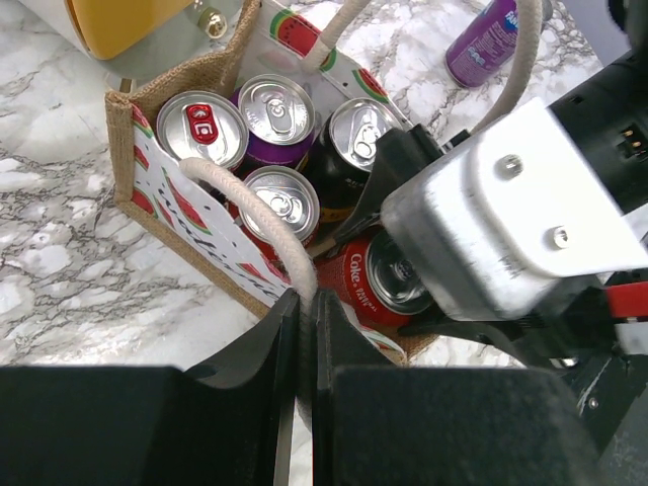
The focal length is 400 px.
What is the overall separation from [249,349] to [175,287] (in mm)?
266

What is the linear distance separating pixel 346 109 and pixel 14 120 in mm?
269

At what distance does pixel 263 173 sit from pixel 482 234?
19.0 centimetres

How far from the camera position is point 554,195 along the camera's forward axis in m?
0.093

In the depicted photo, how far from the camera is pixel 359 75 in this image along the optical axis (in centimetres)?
27.4

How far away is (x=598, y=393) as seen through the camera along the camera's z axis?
18.64 inches

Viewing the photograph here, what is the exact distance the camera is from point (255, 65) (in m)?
0.292

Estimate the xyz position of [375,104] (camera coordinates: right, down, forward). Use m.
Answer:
(0.032, -0.096, 0.266)

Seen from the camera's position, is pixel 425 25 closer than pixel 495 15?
No

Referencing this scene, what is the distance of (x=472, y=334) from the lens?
0.656ft

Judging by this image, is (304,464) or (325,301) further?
(325,301)

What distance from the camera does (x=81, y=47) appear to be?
0.814 ft

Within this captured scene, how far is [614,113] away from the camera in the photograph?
14.5 cm

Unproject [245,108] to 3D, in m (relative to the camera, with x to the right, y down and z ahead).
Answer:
(-0.054, -0.092, 0.260)

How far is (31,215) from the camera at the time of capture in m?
0.302

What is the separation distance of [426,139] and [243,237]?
0.105 metres

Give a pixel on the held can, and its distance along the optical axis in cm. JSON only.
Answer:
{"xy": [390, 278], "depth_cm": 23.0}

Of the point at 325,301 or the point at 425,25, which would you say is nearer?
the point at 325,301
